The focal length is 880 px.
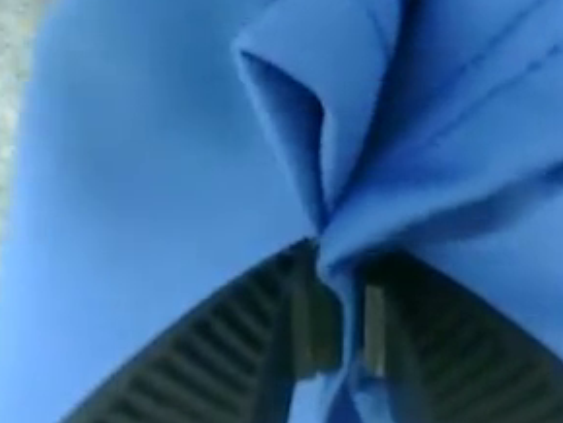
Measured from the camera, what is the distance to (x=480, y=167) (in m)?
0.129

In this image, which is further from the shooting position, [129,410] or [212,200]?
[212,200]

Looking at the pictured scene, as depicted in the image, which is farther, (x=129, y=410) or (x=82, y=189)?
(x=82, y=189)

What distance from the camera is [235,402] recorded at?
0.101 m

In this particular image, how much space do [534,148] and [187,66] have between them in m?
0.063

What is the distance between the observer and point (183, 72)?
156 mm

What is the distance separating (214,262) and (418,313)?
57 mm

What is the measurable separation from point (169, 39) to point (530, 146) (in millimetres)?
66

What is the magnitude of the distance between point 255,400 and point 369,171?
0.045m

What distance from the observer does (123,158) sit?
6.33 inches

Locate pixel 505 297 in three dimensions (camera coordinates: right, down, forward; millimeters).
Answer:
(35, 14, 137)

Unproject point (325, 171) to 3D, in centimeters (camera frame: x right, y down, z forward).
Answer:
(0.6, -0.6, 12.9)

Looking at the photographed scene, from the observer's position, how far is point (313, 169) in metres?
0.129

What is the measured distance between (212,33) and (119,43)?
16mm

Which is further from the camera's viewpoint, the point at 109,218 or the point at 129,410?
the point at 109,218

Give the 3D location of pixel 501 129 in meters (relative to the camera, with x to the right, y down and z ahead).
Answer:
(0.033, -0.012, 0.129)

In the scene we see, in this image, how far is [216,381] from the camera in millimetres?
104

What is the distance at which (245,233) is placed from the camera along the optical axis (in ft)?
0.527

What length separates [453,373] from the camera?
102 millimetres

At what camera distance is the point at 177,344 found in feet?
0.361

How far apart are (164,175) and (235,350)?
0.191 feet
